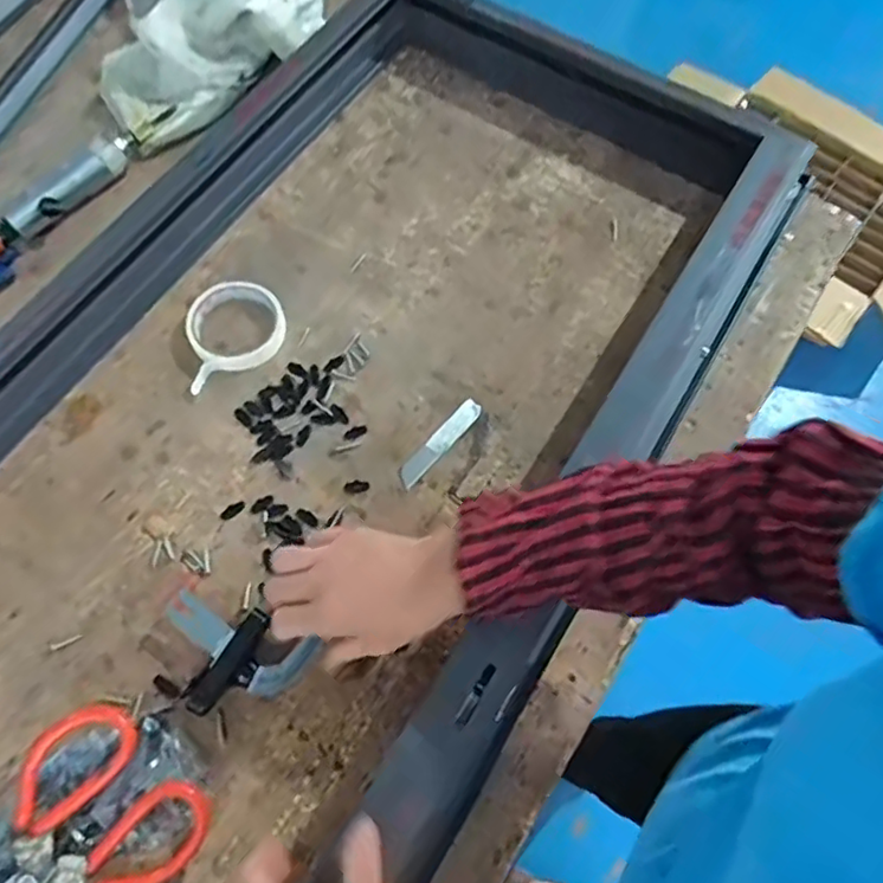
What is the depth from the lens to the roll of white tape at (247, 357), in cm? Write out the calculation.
Opposite edges: (270, 291), (191, 394)
True size parallel to the image plane ~ 12.6 cm
Apparent size = sqrt((270 - 191)**2 + (394 - 291)**2) = 130 px
Focal length ~ 690 px
Depth = focal length * true size / apparent size = 690 * 12.6 / 130 = 66.9 cm
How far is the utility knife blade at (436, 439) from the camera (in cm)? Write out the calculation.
Opposite edges: (478, 403), (401, 483)
True size parallel to the image plane ~ 10.3 cm
Apparent size = sqrt((478 - 401)**2 + (483 - 403)**2) = 111 px
Depth = focal length * true size / apparent size = 690 * 10.3 / 111 = 64.0 cm
